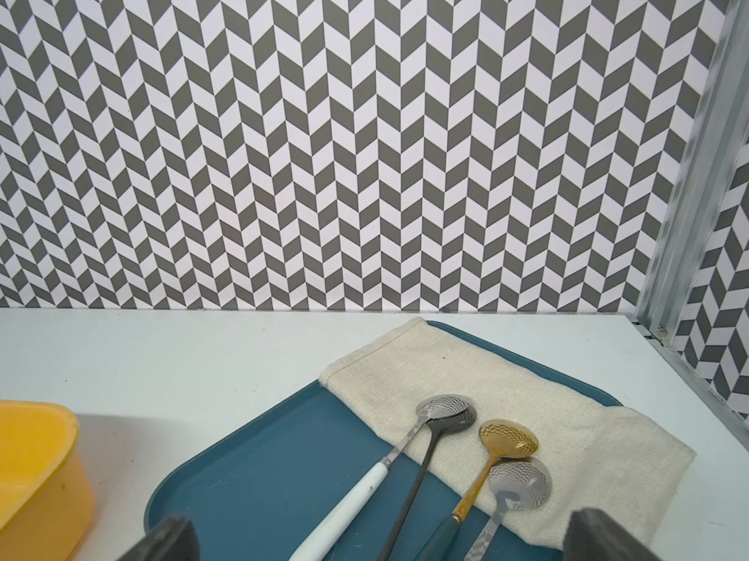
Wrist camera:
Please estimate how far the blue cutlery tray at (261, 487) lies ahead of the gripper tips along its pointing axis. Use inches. 5.1 in along the approach axis.
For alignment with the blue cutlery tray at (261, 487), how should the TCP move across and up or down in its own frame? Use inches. Move 2.5 in to the left and 5.8 in down.
